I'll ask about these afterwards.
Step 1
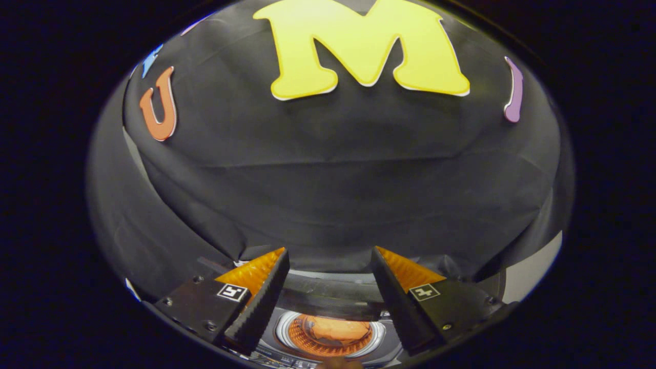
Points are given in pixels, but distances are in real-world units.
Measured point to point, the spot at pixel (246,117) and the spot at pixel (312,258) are 799 millimeters apart.
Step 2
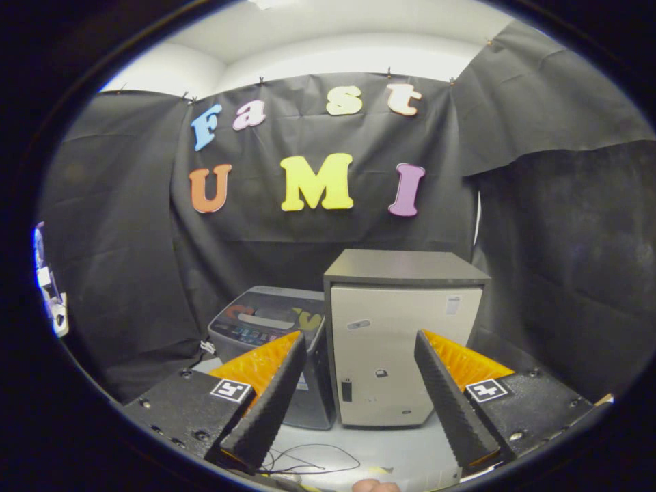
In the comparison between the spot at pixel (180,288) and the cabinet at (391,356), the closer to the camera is the cabinet at (391,356).
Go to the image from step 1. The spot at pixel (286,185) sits 426 millimeters from the camera.
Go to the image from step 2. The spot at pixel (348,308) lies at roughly 474 millimeters from the camera.
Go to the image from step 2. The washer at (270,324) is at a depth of 639 millimeters.
